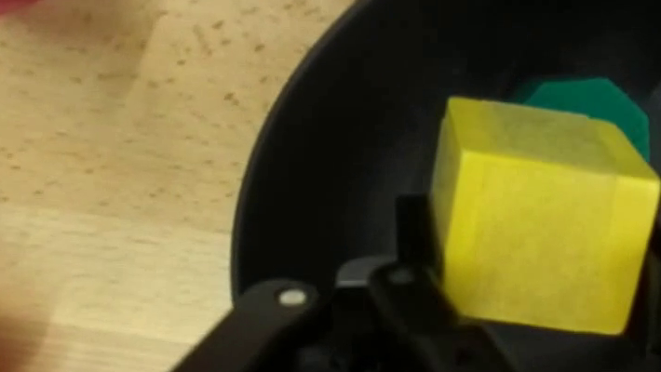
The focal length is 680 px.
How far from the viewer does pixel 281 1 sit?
0.687 feet

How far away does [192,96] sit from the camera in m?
0.221

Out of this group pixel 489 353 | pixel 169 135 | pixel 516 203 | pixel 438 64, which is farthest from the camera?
pixel 169 135

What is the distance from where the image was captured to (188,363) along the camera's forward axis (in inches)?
4.00

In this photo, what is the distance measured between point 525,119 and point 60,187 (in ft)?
0.514

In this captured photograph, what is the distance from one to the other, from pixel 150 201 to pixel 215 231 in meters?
0.023

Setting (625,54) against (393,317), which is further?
(625,54)

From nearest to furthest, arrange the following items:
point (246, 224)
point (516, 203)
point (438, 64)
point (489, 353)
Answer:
point (489, 353) → point (516, 203) → point (246, 224) → point (438, 64)

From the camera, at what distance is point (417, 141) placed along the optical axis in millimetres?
203

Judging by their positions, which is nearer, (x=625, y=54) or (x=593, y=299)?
(x=593, y=299)

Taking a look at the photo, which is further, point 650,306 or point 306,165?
point 306,165

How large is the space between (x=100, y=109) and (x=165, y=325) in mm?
76

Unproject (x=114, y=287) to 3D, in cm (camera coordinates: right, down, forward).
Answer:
(-7.3, 3.5, 24.2)

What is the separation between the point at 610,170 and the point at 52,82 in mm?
174

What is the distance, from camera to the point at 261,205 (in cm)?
17.2

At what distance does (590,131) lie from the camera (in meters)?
0.150

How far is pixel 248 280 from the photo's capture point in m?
0.172

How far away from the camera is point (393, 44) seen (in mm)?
172

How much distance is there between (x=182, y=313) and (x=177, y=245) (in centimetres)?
2.5

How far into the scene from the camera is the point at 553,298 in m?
0.132

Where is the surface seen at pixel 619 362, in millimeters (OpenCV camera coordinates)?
(96, 59, 216)

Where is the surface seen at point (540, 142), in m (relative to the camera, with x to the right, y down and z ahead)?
(0.044, -0.009, 0.139)

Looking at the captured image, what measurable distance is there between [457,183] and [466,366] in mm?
48
